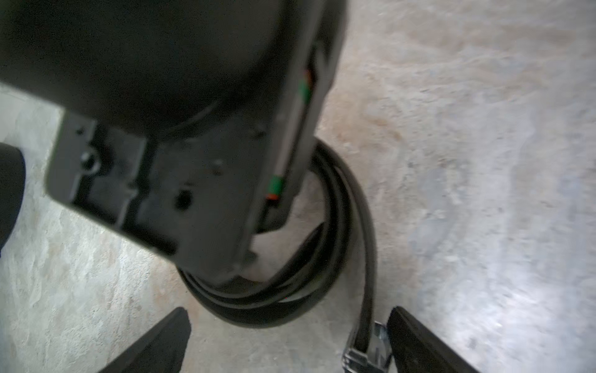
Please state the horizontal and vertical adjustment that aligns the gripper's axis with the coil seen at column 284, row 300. 4 mm left, then 25 mm down.
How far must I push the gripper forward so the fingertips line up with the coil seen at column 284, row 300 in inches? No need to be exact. 1 inch.
